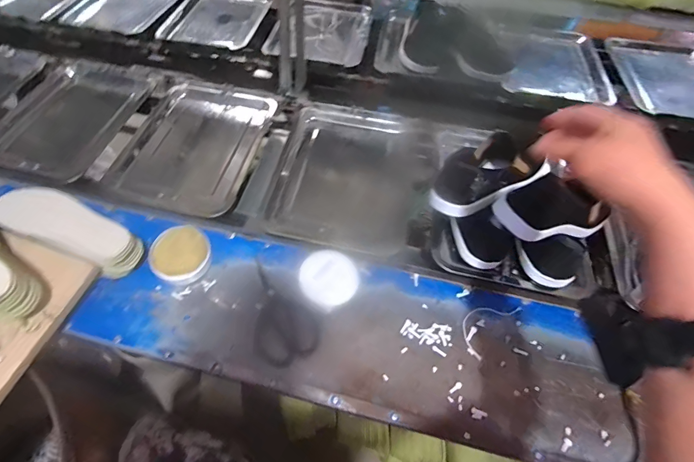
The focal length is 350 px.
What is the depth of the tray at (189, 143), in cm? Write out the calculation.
Edge pixels: (213, 87), (159, 208)
Physical size ≈ 28.9 cm
Size in pixels = sqrt((213 - 159)^2 + (208 - 87)^2) = 133 px
Distance from the camera = focal length * physical size / size in pixels = 350 * 28.9 / 133 = 76.1 cm
